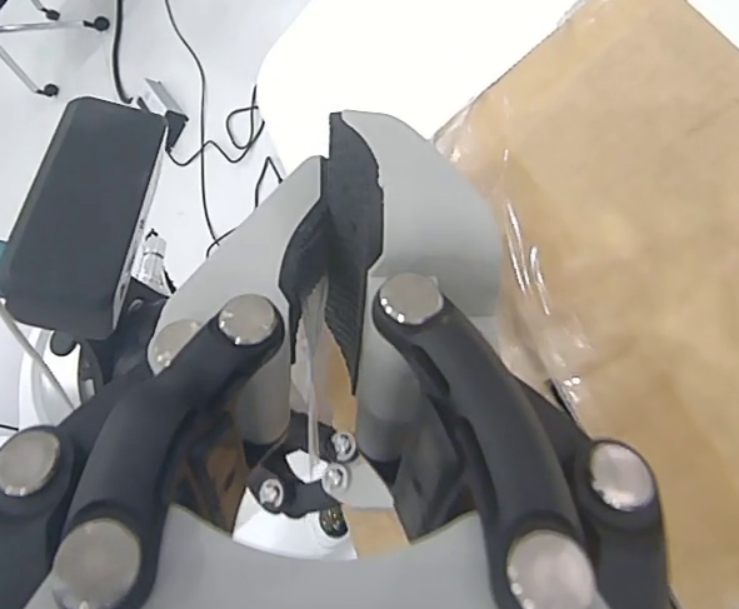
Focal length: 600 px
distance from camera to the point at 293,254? approx. 10.1 cm
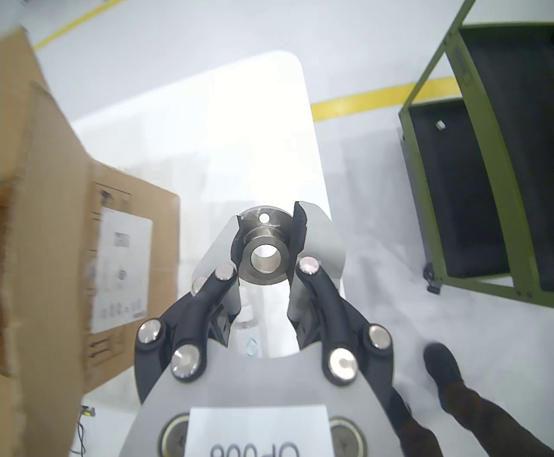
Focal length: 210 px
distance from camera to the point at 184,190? approx. 35.1 cm
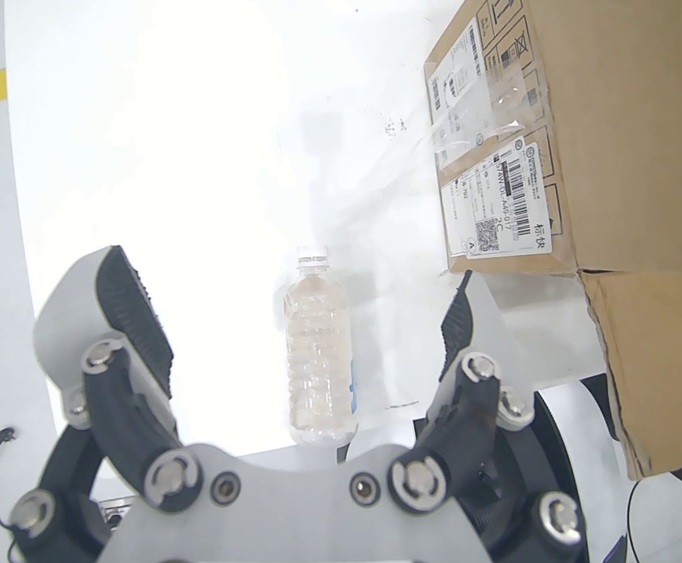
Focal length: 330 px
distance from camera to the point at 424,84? approx. 36.0 cm
